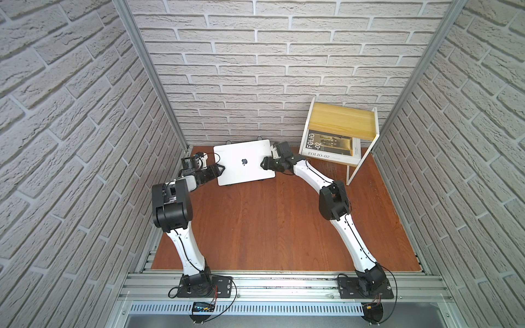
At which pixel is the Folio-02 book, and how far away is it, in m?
(318, 144), 0.966 m
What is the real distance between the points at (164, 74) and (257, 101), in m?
0.45
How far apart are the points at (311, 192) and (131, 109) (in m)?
0.88
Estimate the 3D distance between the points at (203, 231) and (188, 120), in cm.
61.6
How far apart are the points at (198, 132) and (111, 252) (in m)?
0.72
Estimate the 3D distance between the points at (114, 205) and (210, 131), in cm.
62.5
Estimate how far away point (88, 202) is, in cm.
59.6
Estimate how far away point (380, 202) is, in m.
0.99
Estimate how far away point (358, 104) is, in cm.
104.0
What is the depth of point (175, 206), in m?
0.56
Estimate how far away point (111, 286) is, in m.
0.70
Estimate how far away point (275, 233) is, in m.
0.89
